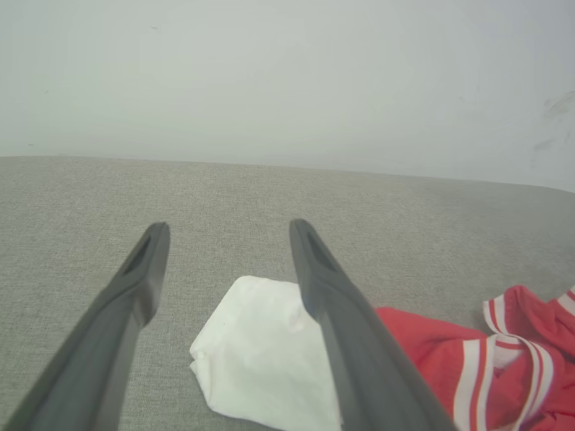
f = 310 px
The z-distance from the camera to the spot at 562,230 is 44.3 cm.
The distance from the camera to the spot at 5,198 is 29.6 cm.
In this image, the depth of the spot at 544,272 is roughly 35.2 cm.
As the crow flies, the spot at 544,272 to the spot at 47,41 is 77.3 cm.
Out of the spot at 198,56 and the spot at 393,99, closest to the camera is the spot at 198,56.
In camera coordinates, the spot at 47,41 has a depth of 44.5 cm.
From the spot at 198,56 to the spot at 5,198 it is 37.3 cm.
